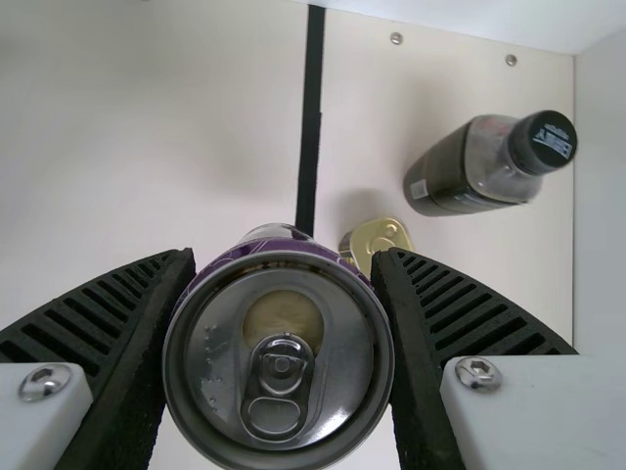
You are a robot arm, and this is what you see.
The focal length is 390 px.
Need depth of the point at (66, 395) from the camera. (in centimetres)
approximately 6.0 centimetres
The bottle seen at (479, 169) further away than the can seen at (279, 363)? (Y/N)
Y
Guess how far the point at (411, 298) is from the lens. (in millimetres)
approximately 94 millimetres
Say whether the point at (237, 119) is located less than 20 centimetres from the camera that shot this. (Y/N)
N
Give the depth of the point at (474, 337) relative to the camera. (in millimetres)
approximately 78 millimetres
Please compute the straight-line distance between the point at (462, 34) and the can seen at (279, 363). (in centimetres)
approximately 45.9 centimetres
